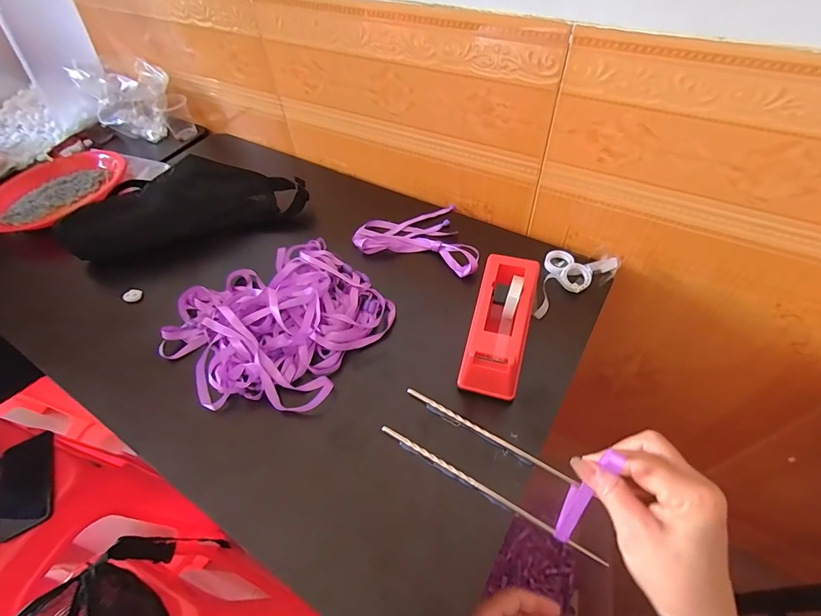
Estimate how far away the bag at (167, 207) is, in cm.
63.8
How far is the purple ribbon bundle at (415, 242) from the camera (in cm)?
58.5
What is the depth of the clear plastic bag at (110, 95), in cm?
80.5
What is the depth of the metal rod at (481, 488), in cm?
37.3
